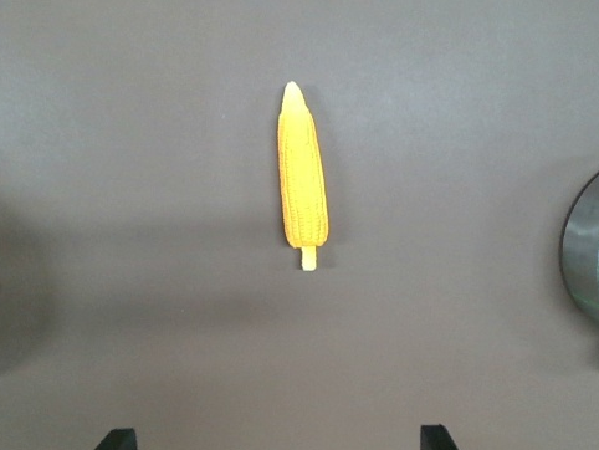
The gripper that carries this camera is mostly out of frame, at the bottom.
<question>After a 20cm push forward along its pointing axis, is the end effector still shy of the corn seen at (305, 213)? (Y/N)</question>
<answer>Y.</answer>
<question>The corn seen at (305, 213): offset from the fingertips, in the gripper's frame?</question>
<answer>0.6cm right; 6.6cm up; 37.3cm forward.</answer>
